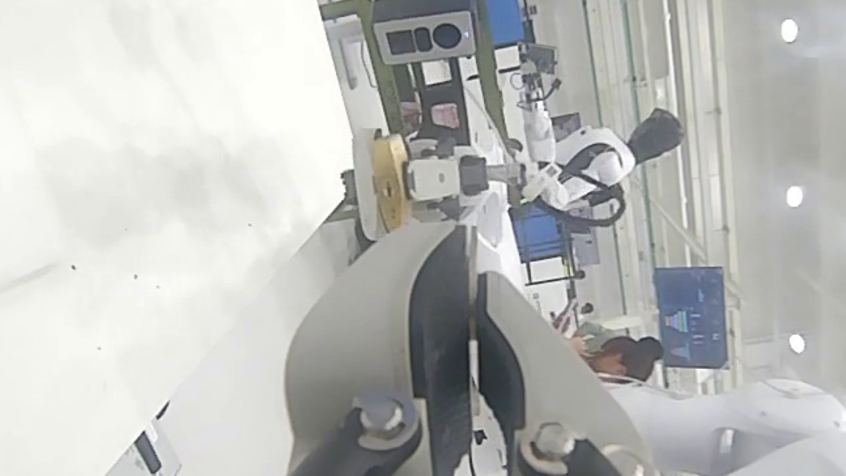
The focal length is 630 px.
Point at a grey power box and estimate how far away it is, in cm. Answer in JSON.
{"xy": [421, 28], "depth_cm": 38.1}
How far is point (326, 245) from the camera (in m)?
2.392
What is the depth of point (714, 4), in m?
4.993
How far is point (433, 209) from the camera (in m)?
0.354
